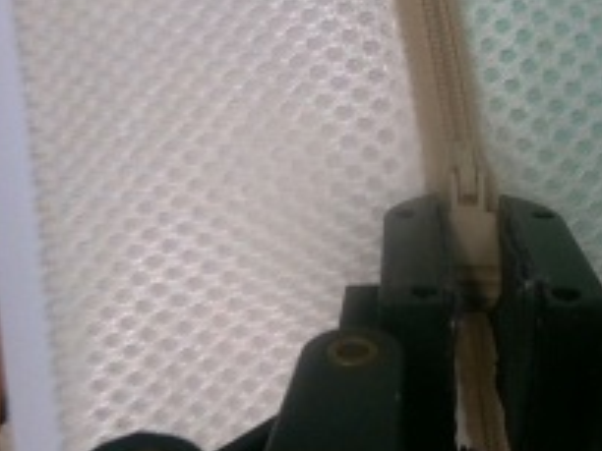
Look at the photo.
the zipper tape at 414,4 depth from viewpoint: 13 cm
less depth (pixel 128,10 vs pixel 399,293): pixel 399,293
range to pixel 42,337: 14 cm
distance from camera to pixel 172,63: 14 cm
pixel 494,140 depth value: 13 cm
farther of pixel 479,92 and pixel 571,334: pixel 479,92
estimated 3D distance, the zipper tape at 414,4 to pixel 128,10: 6 cm
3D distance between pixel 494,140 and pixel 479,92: 1 cm
